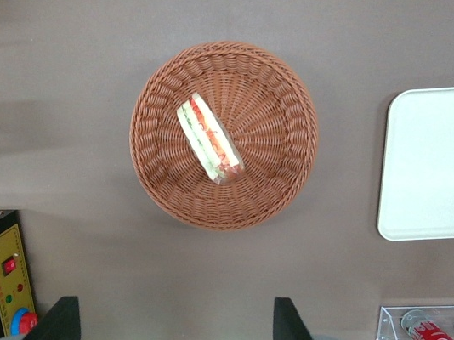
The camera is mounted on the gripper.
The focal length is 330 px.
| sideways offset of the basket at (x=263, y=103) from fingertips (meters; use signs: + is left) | -0.111 |
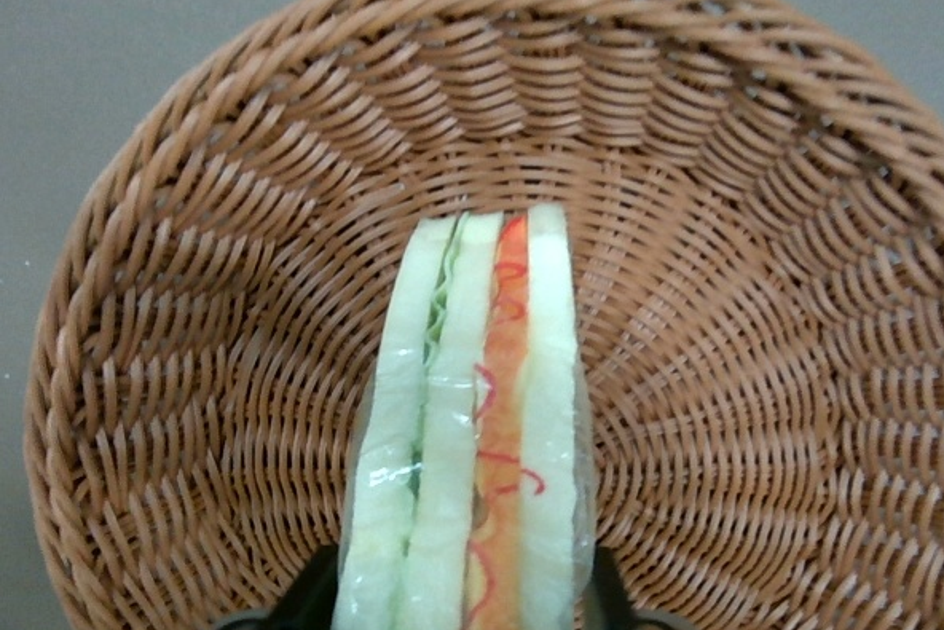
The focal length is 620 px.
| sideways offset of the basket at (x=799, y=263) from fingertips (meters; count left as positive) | -0.105 |
